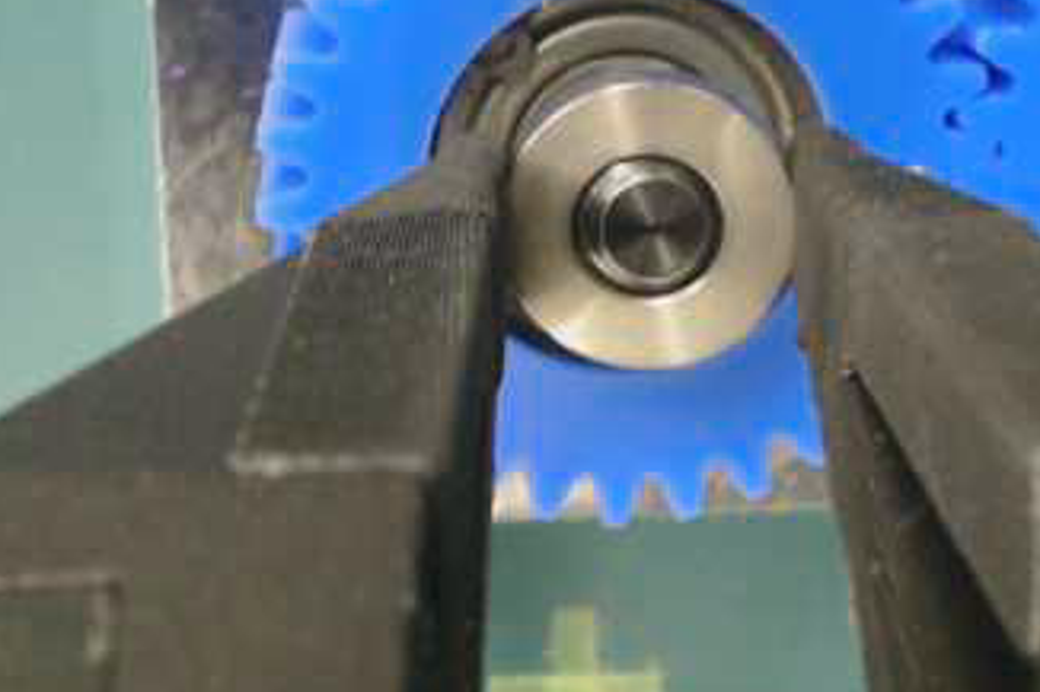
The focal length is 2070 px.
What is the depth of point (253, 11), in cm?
21.0
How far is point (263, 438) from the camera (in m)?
0.094
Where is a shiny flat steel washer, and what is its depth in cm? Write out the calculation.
Location: (639, 221)
Endpoints: (652, 78), (652, 368)
Apparent span = 368 - 78 = 290 px
Actual span ≈ 2.3 cm
Depth = focal length × actual span / apparent span = 2070 × 2.3 / 290 = 16.4 cm
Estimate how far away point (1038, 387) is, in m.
0.101
